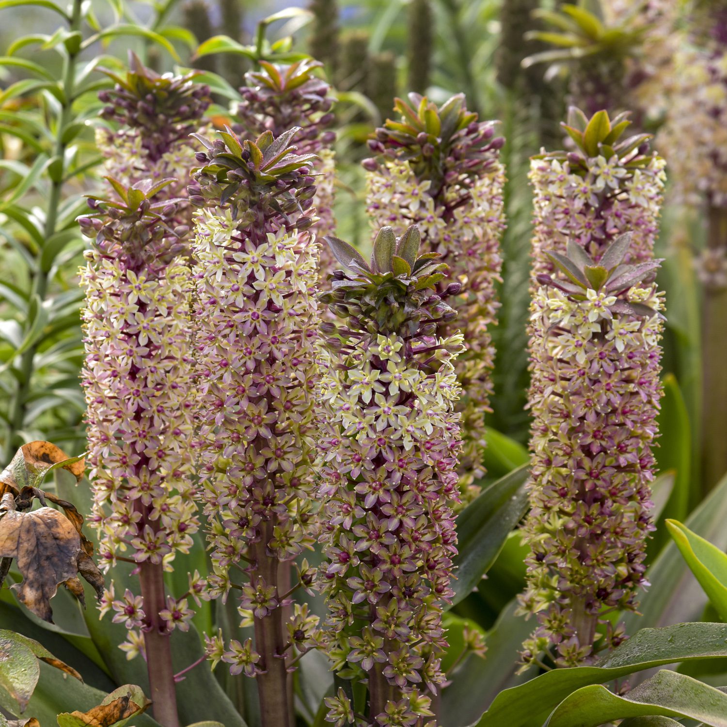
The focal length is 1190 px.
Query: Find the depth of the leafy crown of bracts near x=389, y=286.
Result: 649 millimeters.
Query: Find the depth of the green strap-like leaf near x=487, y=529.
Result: 844 millimeters.
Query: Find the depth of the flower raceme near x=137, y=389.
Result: 693 millimeters.
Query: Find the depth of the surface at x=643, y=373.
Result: 716 millimeters.
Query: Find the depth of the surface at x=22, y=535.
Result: 658 millimeters.
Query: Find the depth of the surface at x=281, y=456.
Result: 685 millimeters.
